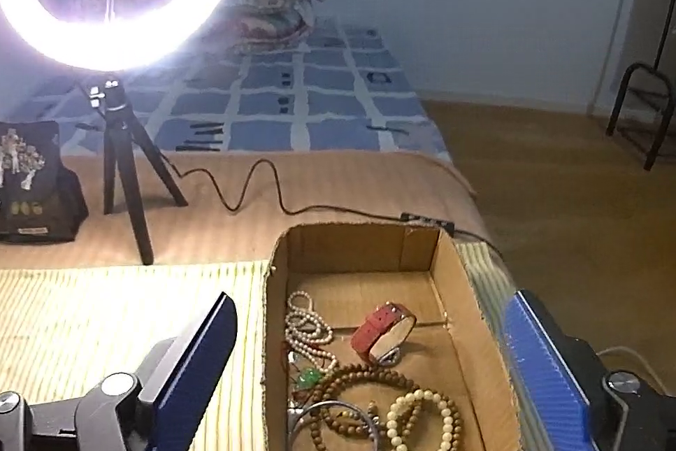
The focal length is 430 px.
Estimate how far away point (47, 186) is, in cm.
40.6
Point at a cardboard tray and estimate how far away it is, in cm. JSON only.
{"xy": [350, 267], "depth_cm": 44.9}
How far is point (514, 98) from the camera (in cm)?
188.5
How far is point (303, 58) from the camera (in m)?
1.157
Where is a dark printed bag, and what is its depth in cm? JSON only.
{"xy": [4, 185], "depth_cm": 39.3}
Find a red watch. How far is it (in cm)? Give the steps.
Location: (389, 324)
Edge pixels: (358, 355), (405, 308)
Size in the image = sqrt((405 - 358)**2 + (355 - 308)**2) = 66 px
Real size ~ 5.4 cm
Distance = focal length * real size / size in the image = 430 * 5.4 / 66 = 35.2 cm
